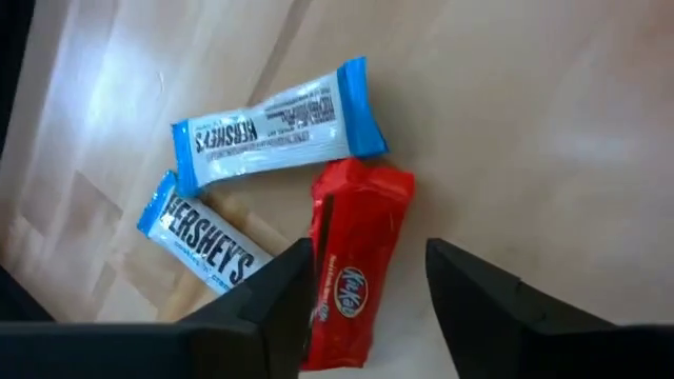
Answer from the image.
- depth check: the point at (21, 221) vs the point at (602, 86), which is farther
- the point at (21, 221)
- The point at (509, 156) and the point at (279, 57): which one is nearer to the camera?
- the point at (509, 156)
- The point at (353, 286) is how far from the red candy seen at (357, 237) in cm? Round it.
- 2 cm
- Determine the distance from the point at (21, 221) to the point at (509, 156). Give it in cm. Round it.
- 27 cm
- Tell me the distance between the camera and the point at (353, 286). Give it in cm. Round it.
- 12 cm
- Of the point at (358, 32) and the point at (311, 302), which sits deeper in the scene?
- the point at (358, 32)
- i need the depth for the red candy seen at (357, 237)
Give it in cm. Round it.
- 11 cm
